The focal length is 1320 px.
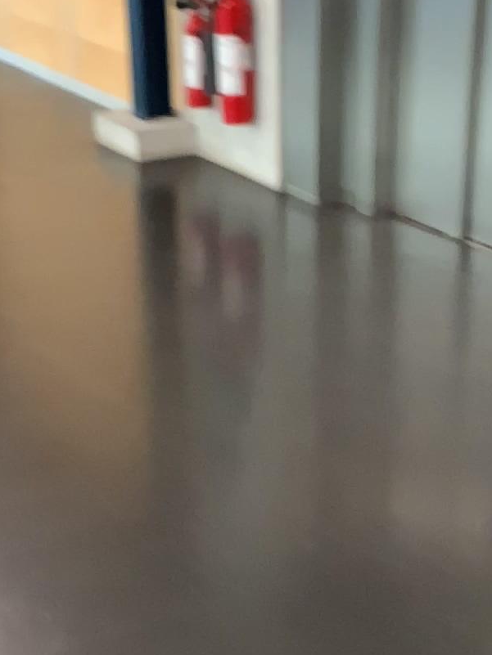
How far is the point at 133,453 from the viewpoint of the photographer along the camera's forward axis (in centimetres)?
338

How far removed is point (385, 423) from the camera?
11.6ft

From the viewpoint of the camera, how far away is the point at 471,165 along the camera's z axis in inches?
196

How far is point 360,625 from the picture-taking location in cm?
263

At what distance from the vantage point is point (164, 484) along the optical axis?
3213mm

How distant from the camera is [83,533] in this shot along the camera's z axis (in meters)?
3.00

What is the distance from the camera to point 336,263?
484 centimetres

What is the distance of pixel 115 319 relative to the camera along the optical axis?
4305 mm

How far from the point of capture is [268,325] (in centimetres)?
423
